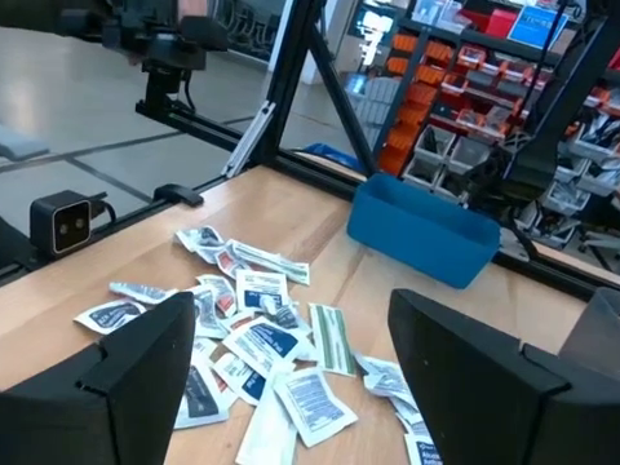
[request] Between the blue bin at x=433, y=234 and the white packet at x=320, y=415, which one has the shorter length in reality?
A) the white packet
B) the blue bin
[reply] A)
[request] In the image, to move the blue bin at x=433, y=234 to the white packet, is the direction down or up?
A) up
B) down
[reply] B)
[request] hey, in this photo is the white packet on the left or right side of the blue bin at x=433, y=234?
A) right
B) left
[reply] B)
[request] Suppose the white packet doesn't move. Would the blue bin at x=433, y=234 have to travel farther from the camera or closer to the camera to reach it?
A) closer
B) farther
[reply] A)
